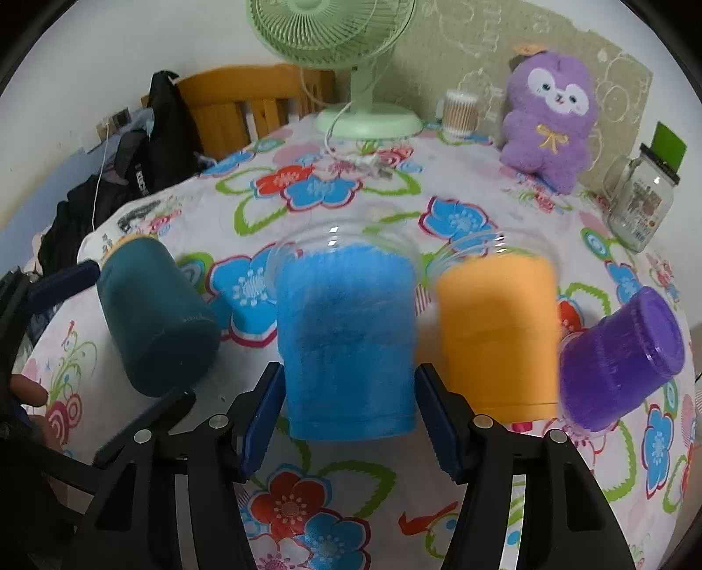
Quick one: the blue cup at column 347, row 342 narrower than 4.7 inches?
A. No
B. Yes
B. Yes

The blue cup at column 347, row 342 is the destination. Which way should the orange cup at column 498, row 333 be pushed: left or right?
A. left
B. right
A. left

